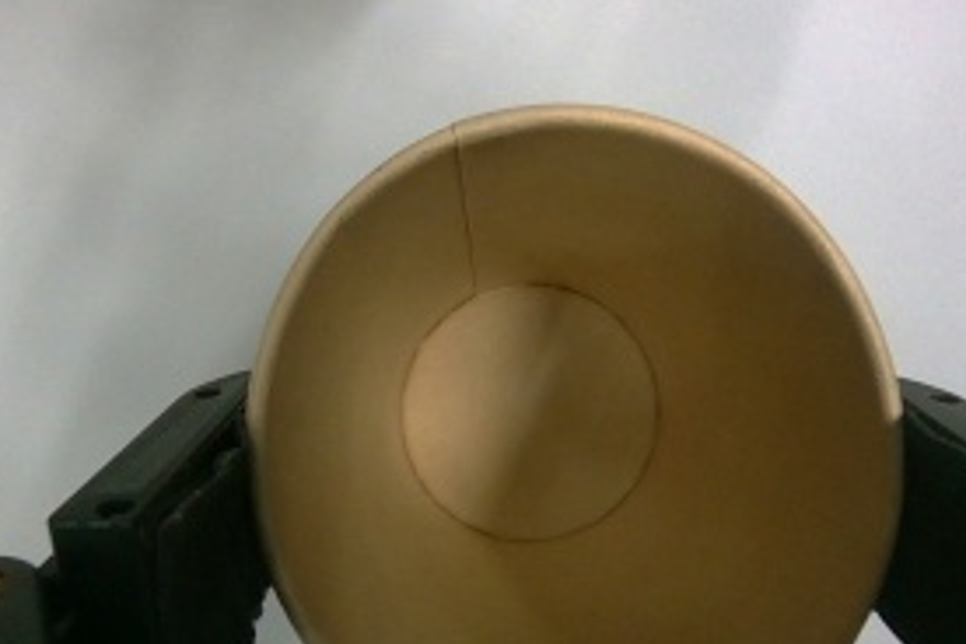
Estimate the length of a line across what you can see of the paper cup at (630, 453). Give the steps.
True span ≈ 7.0 cm
Opposite edges: (257, 453), (897, 453)
Span in the image = 897 − 257 = 640 px
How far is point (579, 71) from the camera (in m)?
0.161
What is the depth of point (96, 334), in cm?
16.2
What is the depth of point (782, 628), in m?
0.089
